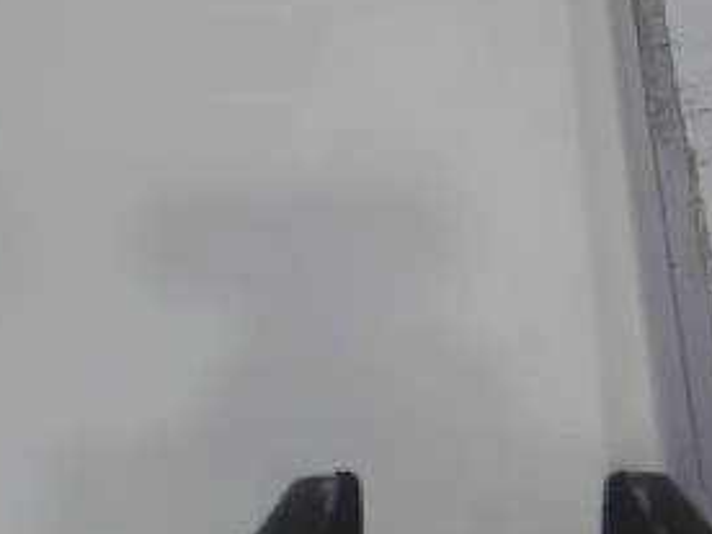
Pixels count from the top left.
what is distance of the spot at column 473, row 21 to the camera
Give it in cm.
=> approximately 44.1 centimetres
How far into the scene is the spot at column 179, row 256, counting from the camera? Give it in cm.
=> approximately 39.7 centimetres
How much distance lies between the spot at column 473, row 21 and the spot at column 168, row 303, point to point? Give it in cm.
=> approximately 14.7 centimetres
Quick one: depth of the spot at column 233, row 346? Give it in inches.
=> approximately 14.7 inches
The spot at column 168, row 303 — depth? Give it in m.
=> approximately 0.387 metres
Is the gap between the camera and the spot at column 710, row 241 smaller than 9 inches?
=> no
